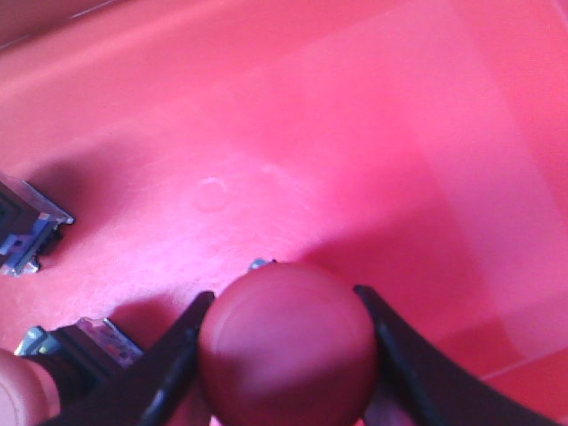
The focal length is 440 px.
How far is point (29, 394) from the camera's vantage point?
0.117 m

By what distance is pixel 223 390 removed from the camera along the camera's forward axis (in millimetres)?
83

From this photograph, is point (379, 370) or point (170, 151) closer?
point (379, 370)

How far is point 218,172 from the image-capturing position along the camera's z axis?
19.6cm

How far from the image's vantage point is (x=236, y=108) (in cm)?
20.0

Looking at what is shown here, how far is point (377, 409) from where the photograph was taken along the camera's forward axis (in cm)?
9.1

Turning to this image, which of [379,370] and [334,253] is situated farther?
[334,253]

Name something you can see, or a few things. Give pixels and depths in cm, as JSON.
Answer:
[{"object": "red tray", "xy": [357, 132], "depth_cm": 19.2}, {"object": "red button", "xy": [287, 348], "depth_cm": 8.6}, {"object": "red cap", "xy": [19, 394], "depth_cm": 11.6}]

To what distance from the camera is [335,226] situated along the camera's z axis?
187 millimetres

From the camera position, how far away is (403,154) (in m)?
0.188

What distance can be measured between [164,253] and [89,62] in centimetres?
10.0

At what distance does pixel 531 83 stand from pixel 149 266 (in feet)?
0.594

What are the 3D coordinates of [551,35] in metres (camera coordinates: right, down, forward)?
(0.114, -0.076, 0.187)

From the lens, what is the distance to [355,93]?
0.638 ft

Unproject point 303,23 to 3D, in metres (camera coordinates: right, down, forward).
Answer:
(0.009, -0.087, 0.202)

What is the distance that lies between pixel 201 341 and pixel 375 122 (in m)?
0.134

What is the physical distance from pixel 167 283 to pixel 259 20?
12.7 cm

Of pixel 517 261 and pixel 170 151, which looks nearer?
pixel 517 261
